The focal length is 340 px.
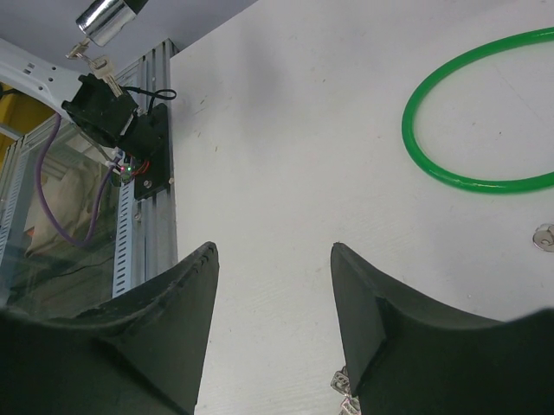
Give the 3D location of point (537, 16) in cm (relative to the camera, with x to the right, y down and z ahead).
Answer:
(28.6, -21.2, 36.8)

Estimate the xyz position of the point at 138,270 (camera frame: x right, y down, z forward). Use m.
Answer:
(-0.205, 0.089, 0.494)

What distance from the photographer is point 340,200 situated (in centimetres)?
38.8

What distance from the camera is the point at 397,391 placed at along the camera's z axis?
0.071 m

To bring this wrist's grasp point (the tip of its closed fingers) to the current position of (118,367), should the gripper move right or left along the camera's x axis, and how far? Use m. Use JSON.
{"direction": "left", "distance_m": 0.026}

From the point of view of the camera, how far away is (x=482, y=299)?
0.941 ft

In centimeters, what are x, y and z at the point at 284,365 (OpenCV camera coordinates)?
(0.6, 15.8, 34.0)

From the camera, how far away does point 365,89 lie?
17.18 inches

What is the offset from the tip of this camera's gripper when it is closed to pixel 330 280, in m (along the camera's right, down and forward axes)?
(0.056, 0.057, 0.206)

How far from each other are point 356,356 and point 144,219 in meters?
0.494

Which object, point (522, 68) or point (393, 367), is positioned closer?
point (393, 367)

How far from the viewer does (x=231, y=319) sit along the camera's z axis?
389mm

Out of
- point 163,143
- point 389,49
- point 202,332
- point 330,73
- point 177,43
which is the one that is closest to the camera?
point 202,332

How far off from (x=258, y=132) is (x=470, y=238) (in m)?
0.310

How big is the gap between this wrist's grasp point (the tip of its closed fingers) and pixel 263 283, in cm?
24.9

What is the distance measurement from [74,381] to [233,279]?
0.366 m

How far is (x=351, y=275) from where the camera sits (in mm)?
109

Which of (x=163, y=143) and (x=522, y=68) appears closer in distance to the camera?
(x=522, y=68)

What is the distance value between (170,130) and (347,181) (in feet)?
1.166

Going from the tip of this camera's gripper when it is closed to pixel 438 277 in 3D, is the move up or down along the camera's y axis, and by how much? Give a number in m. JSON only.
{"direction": "down", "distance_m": 0.045}

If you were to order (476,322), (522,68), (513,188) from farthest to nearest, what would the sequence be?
1. (522,68)
2. (513,188)
3. (476,322)

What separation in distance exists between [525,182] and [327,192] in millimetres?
192

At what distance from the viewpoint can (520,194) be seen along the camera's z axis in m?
0.305

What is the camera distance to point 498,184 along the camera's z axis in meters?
0.311

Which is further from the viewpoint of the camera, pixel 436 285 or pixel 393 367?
pixel 436 285

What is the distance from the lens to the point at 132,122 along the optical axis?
538mm

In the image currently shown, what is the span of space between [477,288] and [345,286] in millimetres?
234
